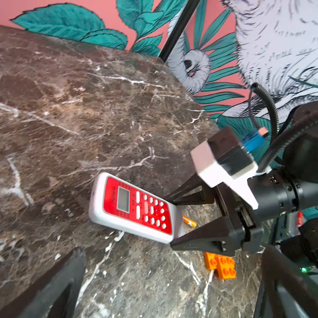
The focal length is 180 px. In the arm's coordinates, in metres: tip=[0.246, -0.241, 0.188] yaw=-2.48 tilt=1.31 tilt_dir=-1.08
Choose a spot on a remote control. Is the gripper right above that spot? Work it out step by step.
Remote control: pixel (135, 209)
Going straight down, the gripper lands at: (83, 305)
Error right in the picture ≈ 0.009 m
Error up in the picture ≈ 0.069 m
Picture right, in the arm's axes = (cos(yaw), sin(yaw)) = (cos(-2.48), sin(-2.48)) = (-0.789, -0.614)
Picture up, in the arm's axes = (-sin(yaw), cos(yaw)) = (0.614, -0.789)
Move = error right × picture right + error up × picture up = 0.009 × (-0.789, -0.614) + 0.069 × (0.614, -0.789) = (0.035, -0.060) m
Target = tip + move = (0.246, -0.241) + (0.035, -0.060) = (0.281, -0.301) m
Distance to move = √(0.035² + (-0.060)²) = 0.069 m
Lined up (within 0.02 m)? 0.069 ≥ 0.02, so no
